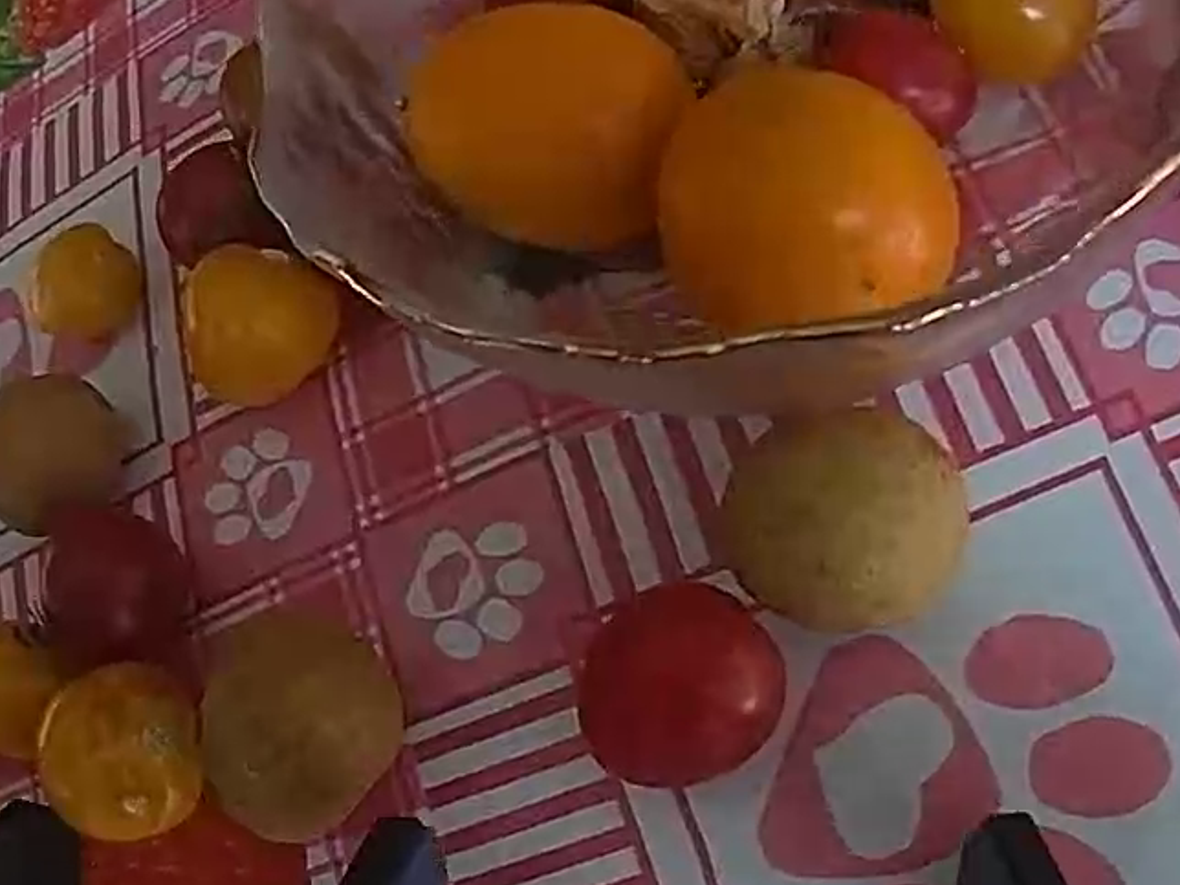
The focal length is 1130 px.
Query: Suppose this picture is shown in a mirrored, selfie-style preview. Does the brownish round fruit at (303,700) appear on the left or right side of the dark red tomato at (680,684)?
Result: right
Query: Tallying items from right to left across the image, does the brownish round fruit at (303,700) get tallied before the dark red tomato at (680,684)?
Result: no
